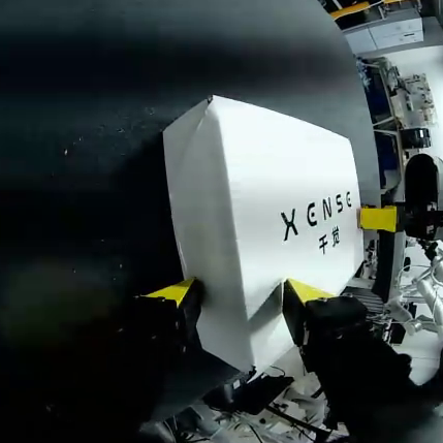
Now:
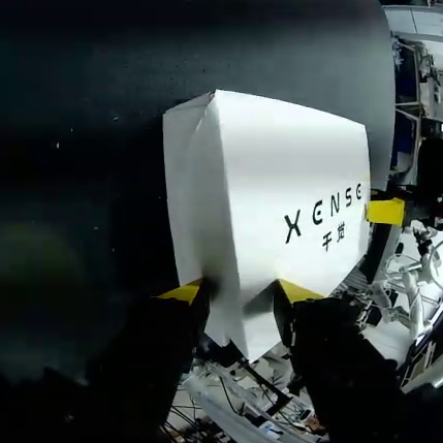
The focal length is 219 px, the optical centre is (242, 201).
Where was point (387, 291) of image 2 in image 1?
[405, 306]
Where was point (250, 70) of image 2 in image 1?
[235, 94]
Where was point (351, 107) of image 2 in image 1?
[332, 125]
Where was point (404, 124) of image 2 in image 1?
[384, 142]
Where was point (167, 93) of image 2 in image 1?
[164, 114]
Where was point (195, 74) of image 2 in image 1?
[188, 98]
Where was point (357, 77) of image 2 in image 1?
[332, 97]
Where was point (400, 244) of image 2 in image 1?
[406, 258]
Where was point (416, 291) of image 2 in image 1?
[434, 295]
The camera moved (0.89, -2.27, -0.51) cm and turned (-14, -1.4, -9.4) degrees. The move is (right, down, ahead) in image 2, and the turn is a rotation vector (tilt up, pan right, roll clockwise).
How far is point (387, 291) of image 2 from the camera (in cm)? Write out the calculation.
Match in image 1: (405, 306)
Lens distortion: too large to triangulate
Depth by eye ~ 152.9 cm
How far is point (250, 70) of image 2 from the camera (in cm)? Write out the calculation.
Match in image 1: (235, 94)
Lens distortion: too large to triangulate
Depth by eye ~ 12.9 cm
